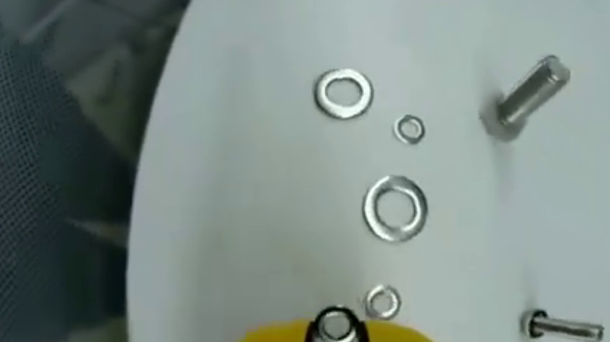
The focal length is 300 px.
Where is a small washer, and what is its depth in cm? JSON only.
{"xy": [335, 110], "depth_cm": 17.3}
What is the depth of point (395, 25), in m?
0.19
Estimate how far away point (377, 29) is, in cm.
19.1
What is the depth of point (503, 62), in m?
0.19
